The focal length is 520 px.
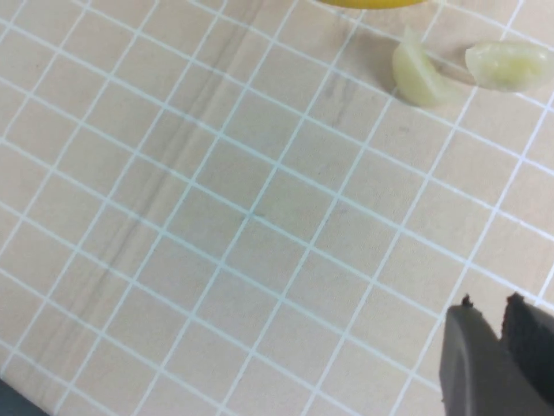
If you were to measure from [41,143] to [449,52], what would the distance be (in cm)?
30.1

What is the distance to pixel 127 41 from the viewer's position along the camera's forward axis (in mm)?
400

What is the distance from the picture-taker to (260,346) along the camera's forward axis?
0.345 meters

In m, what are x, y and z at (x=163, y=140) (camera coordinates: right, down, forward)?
(-0.082, -0.049, 0.381)

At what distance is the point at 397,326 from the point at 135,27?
290 millimetres

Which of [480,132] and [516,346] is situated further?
[480,132]

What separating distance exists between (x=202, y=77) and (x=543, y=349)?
336mm

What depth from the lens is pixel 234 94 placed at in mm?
382

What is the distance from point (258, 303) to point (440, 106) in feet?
0.603

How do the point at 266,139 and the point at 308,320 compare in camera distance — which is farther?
the point at 266,139

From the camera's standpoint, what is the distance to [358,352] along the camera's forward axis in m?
0.337

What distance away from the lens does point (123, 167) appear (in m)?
0.380

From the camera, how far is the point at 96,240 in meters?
0.372

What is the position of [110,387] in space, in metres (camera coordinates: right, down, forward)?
(-0.111, 0.121, 0.351)

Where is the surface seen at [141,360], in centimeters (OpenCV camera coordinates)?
(-9.1, 10.3, 35.2)

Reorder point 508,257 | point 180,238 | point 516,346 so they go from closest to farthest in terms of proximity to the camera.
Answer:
point 516,346
point 508,257
point 180,238

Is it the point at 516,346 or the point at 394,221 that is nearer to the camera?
the point at 516,346

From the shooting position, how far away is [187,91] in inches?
15.21

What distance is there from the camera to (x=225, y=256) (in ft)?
1.179

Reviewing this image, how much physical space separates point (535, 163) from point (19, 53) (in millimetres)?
384

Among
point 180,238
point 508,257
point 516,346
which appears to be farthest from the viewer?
point 180,238

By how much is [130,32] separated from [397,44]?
0.653 ft

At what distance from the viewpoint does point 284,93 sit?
14.88 inches
